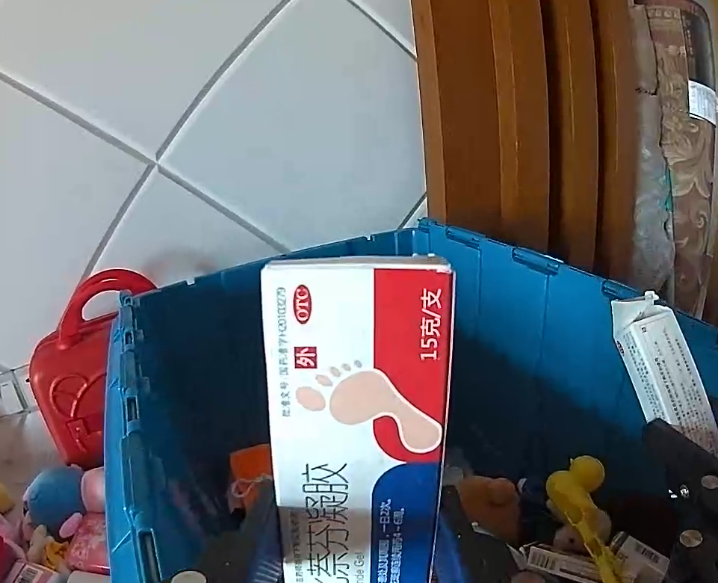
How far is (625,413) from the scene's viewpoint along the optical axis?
1.124 ft

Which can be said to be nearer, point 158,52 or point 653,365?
point 653,365

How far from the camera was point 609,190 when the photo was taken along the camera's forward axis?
0.832 m

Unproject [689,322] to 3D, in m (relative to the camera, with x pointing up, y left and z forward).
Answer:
(-0.011, -0.251, 0.284)

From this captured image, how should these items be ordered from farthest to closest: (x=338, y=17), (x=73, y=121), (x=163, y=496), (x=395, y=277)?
(x=338, y=17) → (x=73, y=121) → (x=163, y=496) → (x=395, y=277)

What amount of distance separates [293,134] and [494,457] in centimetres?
56.3

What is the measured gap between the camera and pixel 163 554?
0.472ft

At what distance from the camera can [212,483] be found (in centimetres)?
43.2

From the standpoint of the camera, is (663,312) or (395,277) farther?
(663,312)

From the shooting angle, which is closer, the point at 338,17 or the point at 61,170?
the point at 61,170

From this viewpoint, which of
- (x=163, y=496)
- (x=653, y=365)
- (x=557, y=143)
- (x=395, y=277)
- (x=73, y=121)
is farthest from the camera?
(x=557, y=143)

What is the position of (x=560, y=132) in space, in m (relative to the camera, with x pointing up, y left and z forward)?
(0.306, -0.364, 0.756)

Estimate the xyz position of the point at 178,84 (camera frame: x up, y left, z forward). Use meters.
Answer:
(0.326, 0.265, 0.613)

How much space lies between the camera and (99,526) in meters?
0.441

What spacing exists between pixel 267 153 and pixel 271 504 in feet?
2.209

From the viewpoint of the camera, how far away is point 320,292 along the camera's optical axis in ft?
0.314

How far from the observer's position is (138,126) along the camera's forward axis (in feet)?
1.991

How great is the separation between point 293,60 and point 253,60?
0.063 meters

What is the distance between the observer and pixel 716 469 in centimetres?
10.6

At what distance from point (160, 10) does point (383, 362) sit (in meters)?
0.718

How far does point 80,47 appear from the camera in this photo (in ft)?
1.733

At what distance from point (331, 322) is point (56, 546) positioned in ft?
1.808
